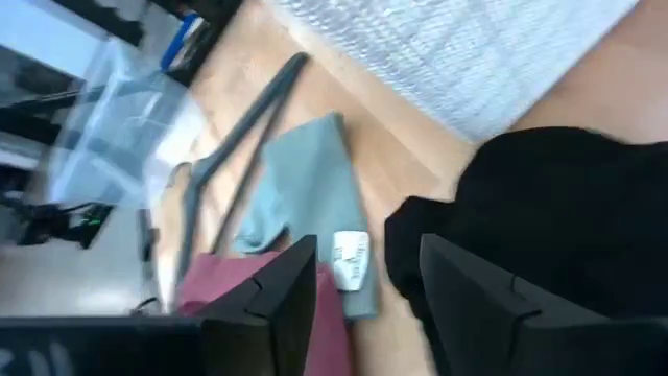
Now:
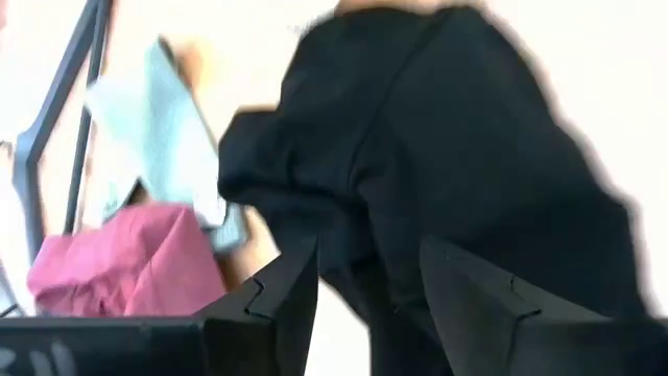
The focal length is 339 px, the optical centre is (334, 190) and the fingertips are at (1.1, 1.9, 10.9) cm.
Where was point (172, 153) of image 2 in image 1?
[322, 209]
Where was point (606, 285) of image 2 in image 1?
out of view
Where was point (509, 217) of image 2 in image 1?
out of view
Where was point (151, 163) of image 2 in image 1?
[301, 214]
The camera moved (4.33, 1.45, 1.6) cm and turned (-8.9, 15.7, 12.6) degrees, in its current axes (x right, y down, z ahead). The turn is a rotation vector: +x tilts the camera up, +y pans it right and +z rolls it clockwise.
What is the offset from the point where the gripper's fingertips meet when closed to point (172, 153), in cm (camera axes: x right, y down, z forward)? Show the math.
Match in image 1: (322, 209)
Lens distortion: small
With the camera's turn undone = (322, 209) rotated by (8.9, -15.7, -12.6) degrees = (225, 169)
Shift in x = 225 − 172 = 53 px
Pixels from centre = 225 − 334 = -109 px
Depth = (focal length × move right − pixels from centre × move ahead) / shift = (339 × 4.33 − (-109) × 1.6) / 53 = (1467.87 − (-174.4)) / 53 = 1642.27 / 53 = 31.0 cm
Right of the camera ≈ -14.9 cm
Down from the camera ≈ -3.5 cm
Offset = (right, down, depth) − fingertips = (-14.9, -3.5, 31.0) − (1.1, 1.9, 10.9) = (-16.0, -5.4, 20.1) cm
Between the fingers? no
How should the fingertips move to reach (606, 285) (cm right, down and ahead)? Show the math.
Match in image 1: out of view, so can't triangulate
Estimated depth ≈ 15.6 cm
Right of the camera ≈ 12.7 cm
Down from the camera ≈ 4.4 cm
Offset = (right, down, depth) − fingertips = (12.7, 4.4, 15.6) − (1.1, 1.9, 10.9) = (11.6, 2.5, 4.7) cm
Between the fingers? no
